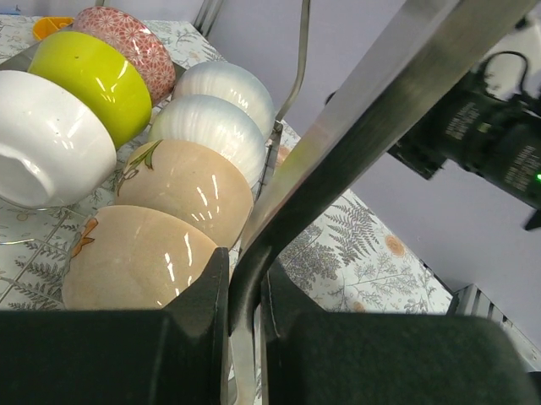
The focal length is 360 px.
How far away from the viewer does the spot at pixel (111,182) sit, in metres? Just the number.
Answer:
0.388
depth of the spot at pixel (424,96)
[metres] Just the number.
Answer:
0.063
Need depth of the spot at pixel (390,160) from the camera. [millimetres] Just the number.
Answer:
660
